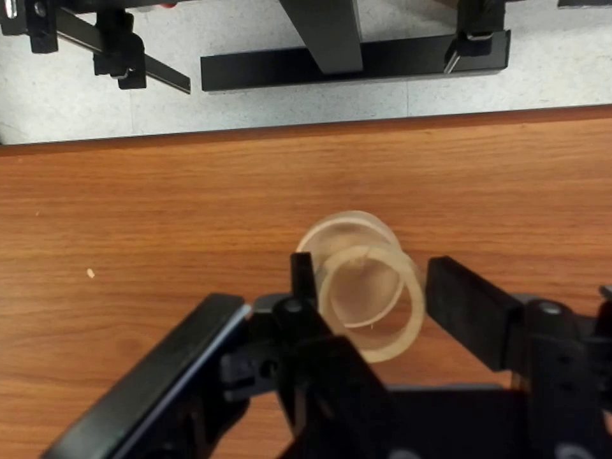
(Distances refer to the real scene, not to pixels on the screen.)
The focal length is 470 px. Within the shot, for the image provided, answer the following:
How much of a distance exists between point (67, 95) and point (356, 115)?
654 millimetres

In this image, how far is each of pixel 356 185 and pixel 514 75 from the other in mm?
798

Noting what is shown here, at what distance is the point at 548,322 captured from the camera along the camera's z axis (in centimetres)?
11.5

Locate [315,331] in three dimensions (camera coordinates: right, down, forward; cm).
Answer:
(0.2, 2.4, 10.8)

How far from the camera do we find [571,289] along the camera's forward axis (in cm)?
22.7

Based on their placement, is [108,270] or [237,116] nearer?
[108,270]

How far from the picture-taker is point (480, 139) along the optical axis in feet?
0.745

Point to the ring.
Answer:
(417, 301)

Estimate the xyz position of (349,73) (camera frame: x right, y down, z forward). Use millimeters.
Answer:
(85, -304, 915)

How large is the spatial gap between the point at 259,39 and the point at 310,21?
0.406 metres

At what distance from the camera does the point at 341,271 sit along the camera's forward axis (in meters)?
0.175

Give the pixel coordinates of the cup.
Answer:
(337, 241)

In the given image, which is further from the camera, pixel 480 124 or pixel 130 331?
pixel 130 331

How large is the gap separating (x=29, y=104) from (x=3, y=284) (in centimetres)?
96.6

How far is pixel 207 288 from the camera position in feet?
0.855

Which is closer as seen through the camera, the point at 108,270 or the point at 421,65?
the point at 108,270

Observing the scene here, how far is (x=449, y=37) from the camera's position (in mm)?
875

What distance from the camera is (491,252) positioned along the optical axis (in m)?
0.232

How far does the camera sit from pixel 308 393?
93 mm
